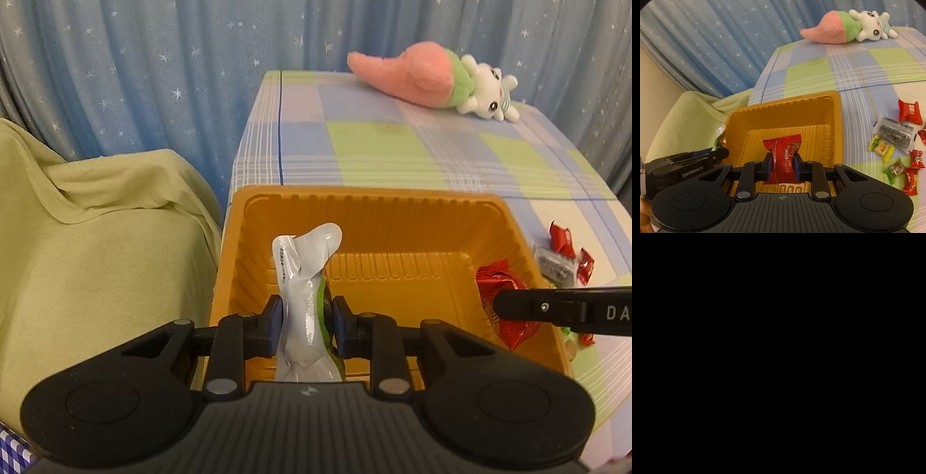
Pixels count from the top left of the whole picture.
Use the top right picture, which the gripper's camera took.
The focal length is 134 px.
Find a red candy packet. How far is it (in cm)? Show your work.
Position in the image: (783, 152)
Edge pixels: (780, 137), (783, 183)
Apparent span = √((783 - 780)² + (183 - 137)²) = 46 px
Real span ≈ 5.0 cm
Distance = focal length · real span / apparent span = 134 · 5.0 / 46 = 14.6 cm
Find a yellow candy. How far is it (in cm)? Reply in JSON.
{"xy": [881, 148], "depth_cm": 17.4}
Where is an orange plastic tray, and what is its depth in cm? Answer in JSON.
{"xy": [835, 125], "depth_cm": 18.2}
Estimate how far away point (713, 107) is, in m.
1.072
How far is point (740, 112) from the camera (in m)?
0.322
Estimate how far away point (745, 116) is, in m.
0.327
